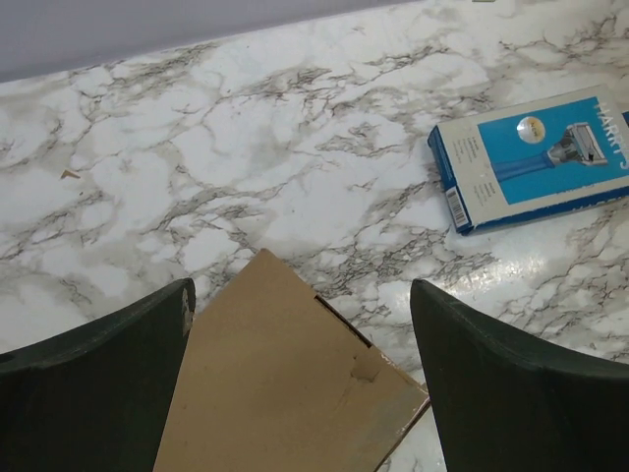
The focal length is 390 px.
Q: camera to point [463, 251] distance pls
In centimeters, please.
A: That's 38.9 centimetres.
Q: Which is further off, point [144, 236] or point [519, 424]?
A: Point [144, 236], by depth.
Q: I want to know how far point [463, 251] is from point [439, 185]. In centimeters, please.
A: Approximately 7.4 centimetres.
